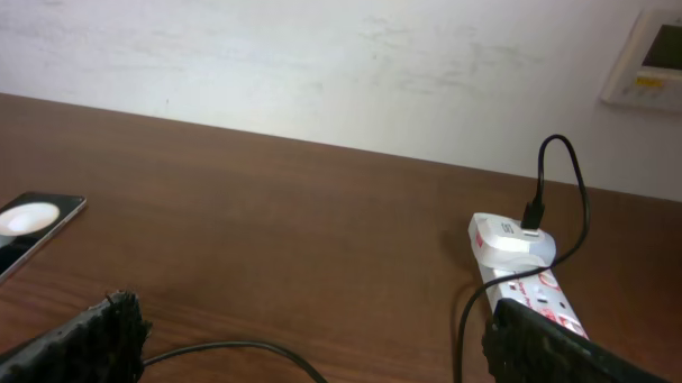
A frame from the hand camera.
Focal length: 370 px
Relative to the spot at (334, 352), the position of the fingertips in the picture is higher.
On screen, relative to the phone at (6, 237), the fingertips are lower.
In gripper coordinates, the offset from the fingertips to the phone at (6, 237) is 30 cm to the left, 12 cm down and 22 cm forward.
